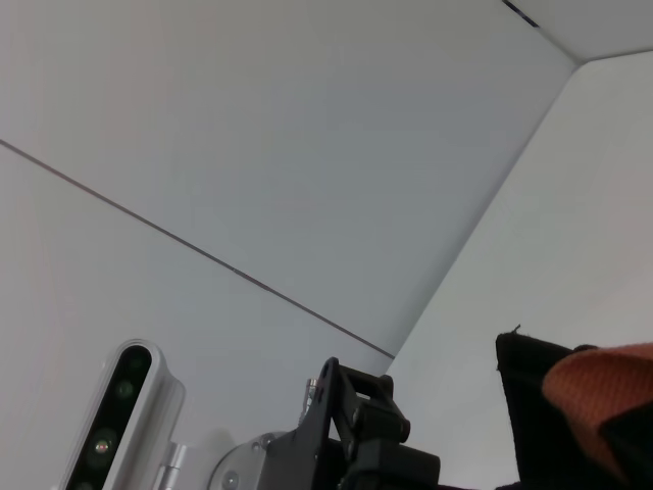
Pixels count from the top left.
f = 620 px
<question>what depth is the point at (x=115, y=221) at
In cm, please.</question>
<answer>64.8 cm, roughly.</answer>
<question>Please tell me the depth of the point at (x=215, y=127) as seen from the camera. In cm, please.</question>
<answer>I'd estimate 65.8 cm.</answer>
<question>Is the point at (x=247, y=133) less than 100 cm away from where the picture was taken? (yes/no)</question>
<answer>Yes.</answer>
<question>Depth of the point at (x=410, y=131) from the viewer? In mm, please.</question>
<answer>The camera is 710 mm from the point at (x=410, y=131).</answer>
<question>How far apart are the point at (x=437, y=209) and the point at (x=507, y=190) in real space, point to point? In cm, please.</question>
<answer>About 8.4 cm, straight-line.</answer>
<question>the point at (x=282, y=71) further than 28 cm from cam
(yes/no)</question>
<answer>Yes.</answer>
